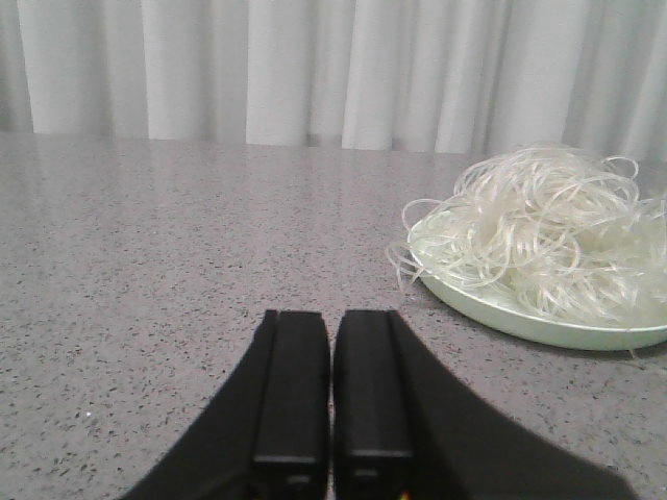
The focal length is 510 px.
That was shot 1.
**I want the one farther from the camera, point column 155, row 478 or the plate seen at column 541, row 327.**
Looks like the plate seen at column 541, row 327.

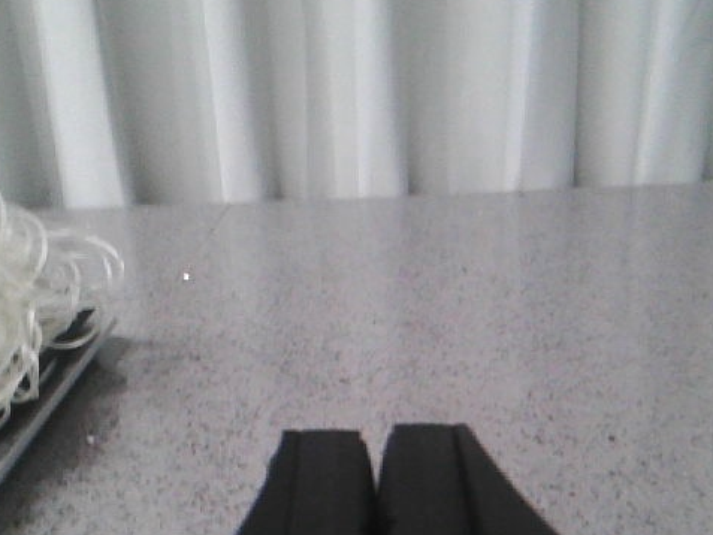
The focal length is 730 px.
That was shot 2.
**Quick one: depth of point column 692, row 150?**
Depth: 68.5 cm.

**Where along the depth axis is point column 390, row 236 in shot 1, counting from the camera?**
41.6 cm, roughly.

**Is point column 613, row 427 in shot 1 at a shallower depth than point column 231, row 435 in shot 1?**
No

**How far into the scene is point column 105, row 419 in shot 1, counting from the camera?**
Roughly 21.5 cm.

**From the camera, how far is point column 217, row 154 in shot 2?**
Roughly 69.8 cm from the viewpoint.

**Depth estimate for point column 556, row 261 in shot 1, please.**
Its depth is about 29.0 cm.

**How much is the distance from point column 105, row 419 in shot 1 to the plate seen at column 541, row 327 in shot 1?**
Just about 21.4 cm.

